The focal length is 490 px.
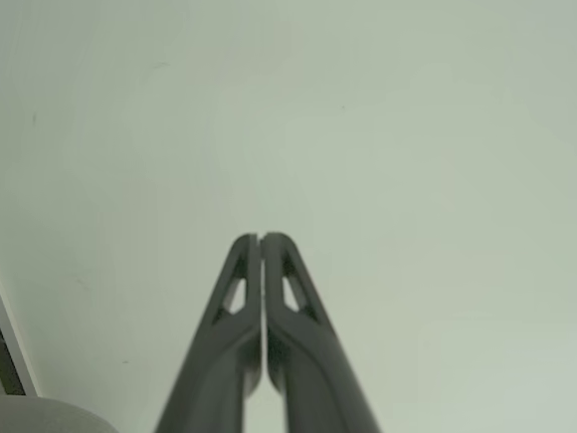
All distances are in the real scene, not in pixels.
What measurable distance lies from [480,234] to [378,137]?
237 mm

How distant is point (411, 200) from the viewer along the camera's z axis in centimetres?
73.2

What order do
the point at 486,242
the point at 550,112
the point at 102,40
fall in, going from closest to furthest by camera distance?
the point at 102,40 → the point at 550,112 → the point at 486,242

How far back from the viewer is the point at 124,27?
0.577m

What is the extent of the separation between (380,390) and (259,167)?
53.5cm

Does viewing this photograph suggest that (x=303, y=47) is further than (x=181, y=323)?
No

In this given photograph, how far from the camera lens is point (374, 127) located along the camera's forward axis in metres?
0.668

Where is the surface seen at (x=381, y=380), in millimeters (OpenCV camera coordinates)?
(176, 314, 946)

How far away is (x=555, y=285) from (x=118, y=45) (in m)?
0.767

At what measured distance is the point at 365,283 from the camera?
81.4cm

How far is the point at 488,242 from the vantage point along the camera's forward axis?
77.8 centimetres

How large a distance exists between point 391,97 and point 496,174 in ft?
0.662

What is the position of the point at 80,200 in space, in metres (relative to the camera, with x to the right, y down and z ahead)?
(-0.313, -0.024, 0.706)

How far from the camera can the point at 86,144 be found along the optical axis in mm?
658

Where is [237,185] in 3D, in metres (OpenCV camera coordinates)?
(-0.075, -0.045, 0.705)

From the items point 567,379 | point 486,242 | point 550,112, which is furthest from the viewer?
point 567,379

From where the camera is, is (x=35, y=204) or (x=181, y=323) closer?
(x=35, y=204)

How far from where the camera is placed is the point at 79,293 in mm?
803

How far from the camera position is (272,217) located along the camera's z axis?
735 mm

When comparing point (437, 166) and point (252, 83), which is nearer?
point (252, 83)

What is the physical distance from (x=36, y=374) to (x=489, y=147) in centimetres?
90.0

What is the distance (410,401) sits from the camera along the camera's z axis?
3.218 ft

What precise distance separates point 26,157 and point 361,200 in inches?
19.31
